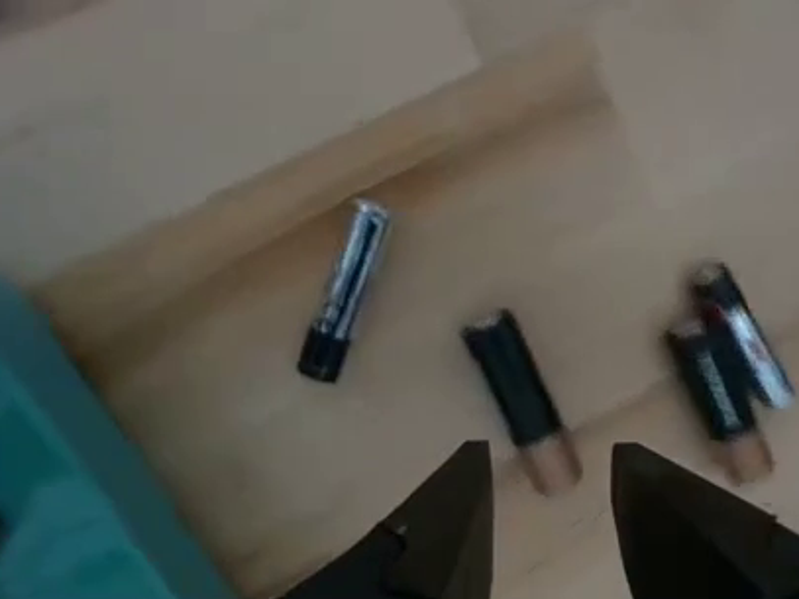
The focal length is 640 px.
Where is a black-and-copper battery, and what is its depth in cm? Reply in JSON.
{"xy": [495, 342], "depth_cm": 15.4}
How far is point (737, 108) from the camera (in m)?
0.16
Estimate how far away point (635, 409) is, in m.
0.17
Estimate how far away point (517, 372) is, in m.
0.16
